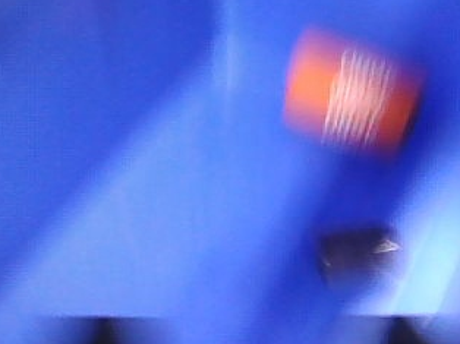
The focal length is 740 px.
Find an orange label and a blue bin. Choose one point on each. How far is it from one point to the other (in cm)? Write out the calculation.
Orange label: pixel (352, 90), depth ≈ 42.1 cm
Blue bin: pixel (0, 177), depth ≈ 33.5 cm
Difference in the image plane ≈ 17.8 cm
Depth difference = 42.1 − 33.5 = 8.6 cm
Distance = √(difference in the image plane² + depth difference²) = √(17.8² + 8.6²) = 19.8 cm
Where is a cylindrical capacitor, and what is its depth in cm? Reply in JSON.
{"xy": [355, 253], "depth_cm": 37.8}
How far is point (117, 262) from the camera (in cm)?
38.0
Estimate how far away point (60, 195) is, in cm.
38.3
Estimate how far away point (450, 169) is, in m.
0.43
